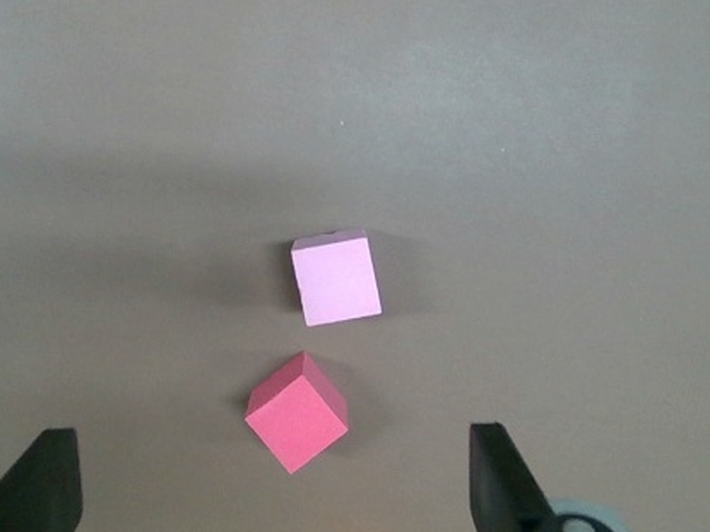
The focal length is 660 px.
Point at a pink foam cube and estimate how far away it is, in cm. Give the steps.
Location: (295, 411)
Edges: (268, 377), (326, 447)
Apparent size = √((326 − 268)² + (447 − 377)²) = 91 px
True size ≈ 7.3 cm
Depth = focal length × true size ÷ apparent size = 660 × 7.3 ÷ 91 = 52.9 cm
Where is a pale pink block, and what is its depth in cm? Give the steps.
Location: (334, 266)
Edges: (327, 235), (344, 320)
Apparent size = √((344 − 327)² + (320 − 235)²) = 87 px
True size ≈ 6.8 cm
Depth = focal length × true size ÷ apparent size = 660 × 6.8 ÷ 87 = 51.6 cm
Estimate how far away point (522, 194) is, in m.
0.56
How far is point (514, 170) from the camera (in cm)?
55.4
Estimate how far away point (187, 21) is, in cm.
55.0
